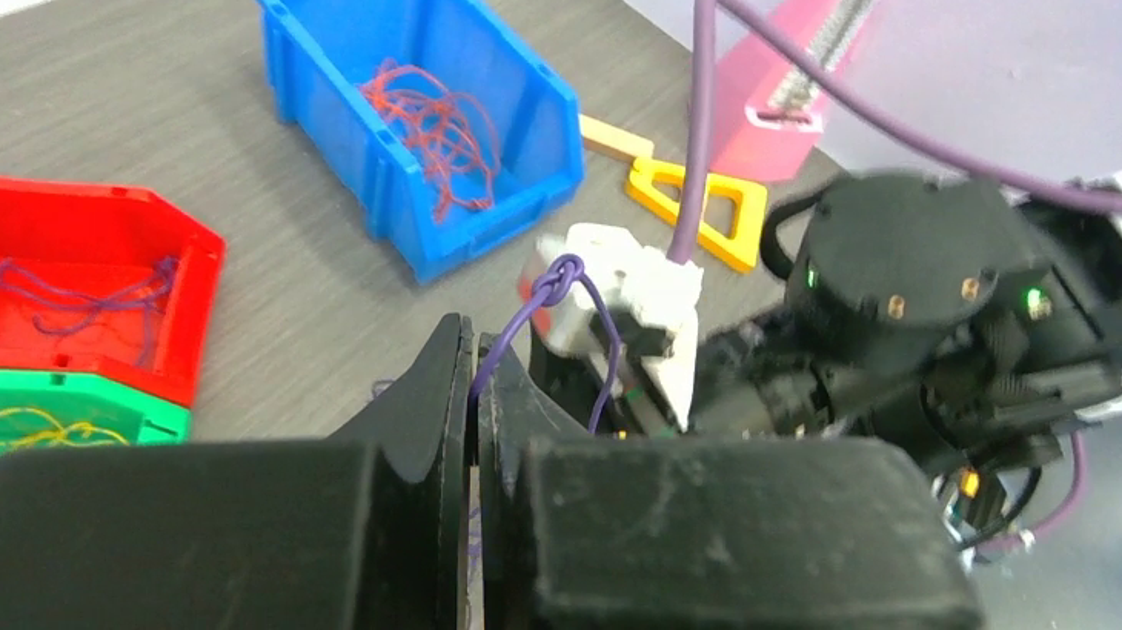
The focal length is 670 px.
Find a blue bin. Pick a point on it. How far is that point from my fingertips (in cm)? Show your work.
Where the fingertips would meet: pixel (474, 345), depth ~ 14.9 cm
Blue bin: pixel (368, 6), depth ~ 54.5 cm
Forward = object depth - fingertip depth = 54.5 - 14.9 = 39.6 cm
Right of the fingertips ~ -9.6 cm
Down from the fingertips ~ -22.9 cm
Straight-line distance = sqrt(forward**2 + right**2 + down**2) = sqrt(39.6**2 + (-9.6)**2 + (-22.9)**2) = 46.7 cm
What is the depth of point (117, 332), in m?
0.432
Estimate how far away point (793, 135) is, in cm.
59.8
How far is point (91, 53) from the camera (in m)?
0.552
